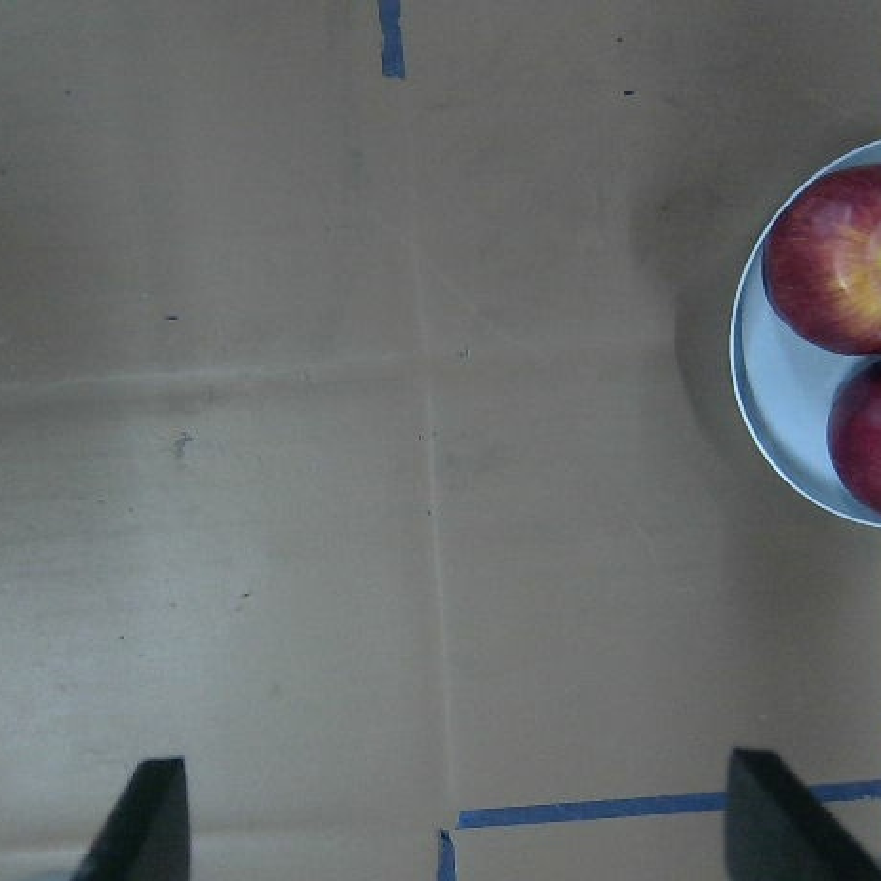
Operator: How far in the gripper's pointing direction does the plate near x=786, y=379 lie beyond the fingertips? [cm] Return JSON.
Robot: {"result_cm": 27.1}
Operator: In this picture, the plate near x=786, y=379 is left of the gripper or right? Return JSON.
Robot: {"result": "right"}
